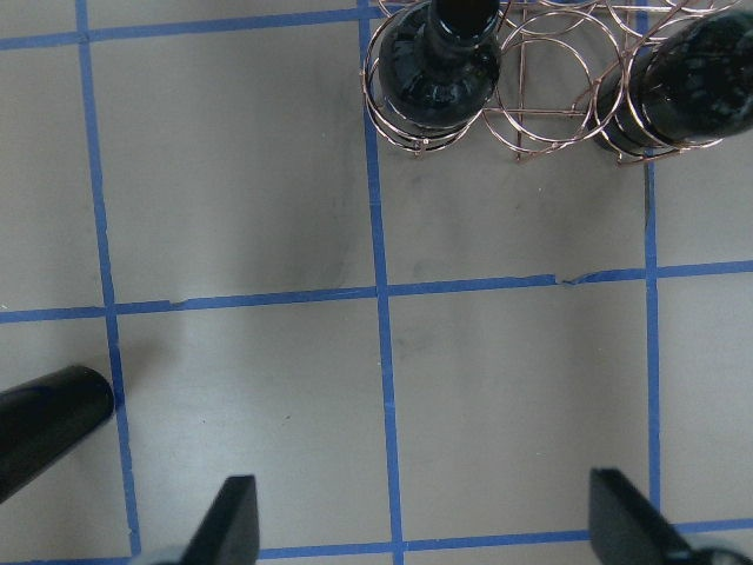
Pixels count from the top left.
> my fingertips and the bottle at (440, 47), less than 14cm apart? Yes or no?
No
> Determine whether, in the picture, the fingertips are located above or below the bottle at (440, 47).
Below
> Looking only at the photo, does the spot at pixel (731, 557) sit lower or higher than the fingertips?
Lower
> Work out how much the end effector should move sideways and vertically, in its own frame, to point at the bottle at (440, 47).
1.5cm to the right, 15.6cm up
